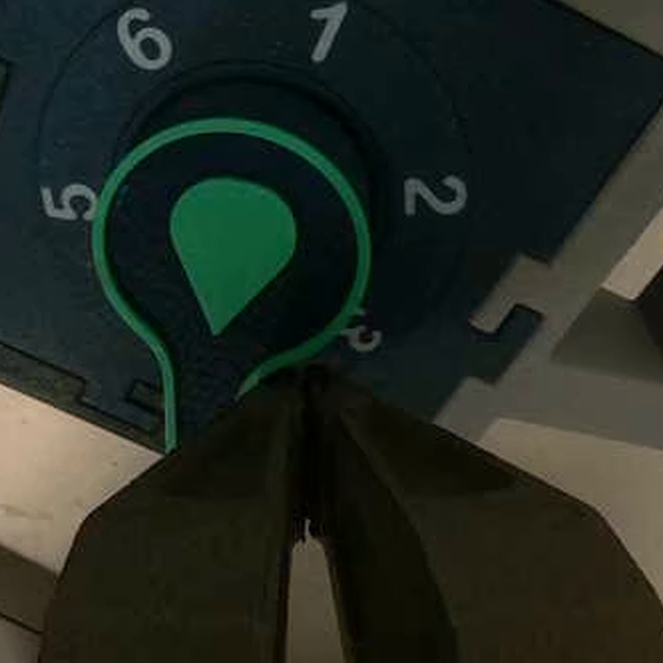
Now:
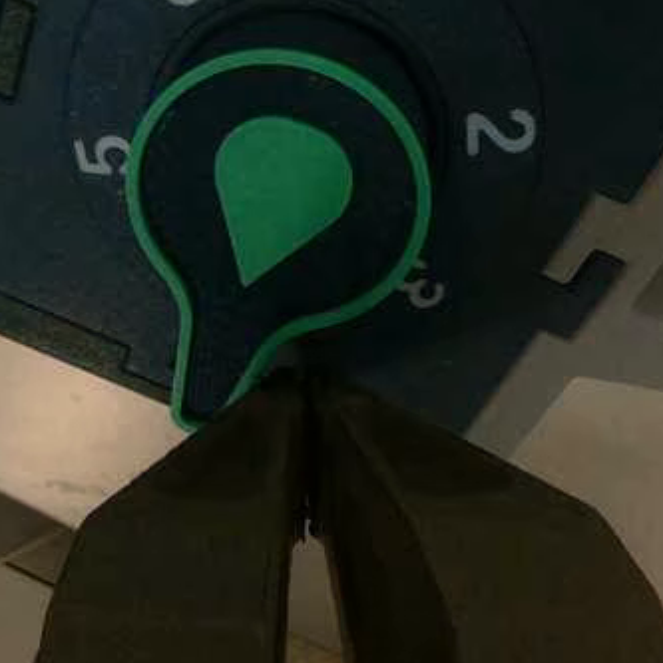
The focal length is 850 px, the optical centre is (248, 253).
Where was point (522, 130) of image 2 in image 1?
[454, 194]
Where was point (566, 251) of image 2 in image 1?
[491, 304]
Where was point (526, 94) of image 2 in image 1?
[458, 162]
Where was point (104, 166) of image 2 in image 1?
[69, 212]
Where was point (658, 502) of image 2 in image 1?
hidden
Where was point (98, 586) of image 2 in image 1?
on the gripper
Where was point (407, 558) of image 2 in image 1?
on the gripper
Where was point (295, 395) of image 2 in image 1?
on the gripper
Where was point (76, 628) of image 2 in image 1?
on the gripper
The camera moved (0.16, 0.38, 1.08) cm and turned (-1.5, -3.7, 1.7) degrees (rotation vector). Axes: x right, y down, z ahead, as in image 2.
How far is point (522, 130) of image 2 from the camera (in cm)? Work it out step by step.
In image 1: (454, 194)
Lens distortion: small
Without the rotation = (454, 194) rotated by (1.5, 3.7, -1.7) degrees = (511, 163)
Parallax in y = 163 − 130 = 33 px
Pixels from centre = 163 − 253 = -90 px
Depth = (focal length × move down − pixels from centre × move ahead) ÷ parallax = (850 × 0.38 − (-90) × 1.08) ÷ 33 = (323 − (-97.2)) ÷ 33 = 420.2 ÷ 33 = 12.7 cm
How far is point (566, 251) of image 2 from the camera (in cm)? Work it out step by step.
In image 1: (491, 304)
Lens distortion: small
Without the rotation = (491, 304) rotated by (1.5, 3.7, -1.7) degrees = (552, 274)
Parallax in y = 274 − 251 = 23 px
Pixels from centre = 274 − 253 = 21 px
Depth = (focal length × move down − pixels from centre × move ahead) ÷ parallax = (850 × 0.38 − 21 × 1.08) ÷ 23 = (323 − 22.68) ÷ 23 = 300.32 ÷ 23 = 13.1 cm
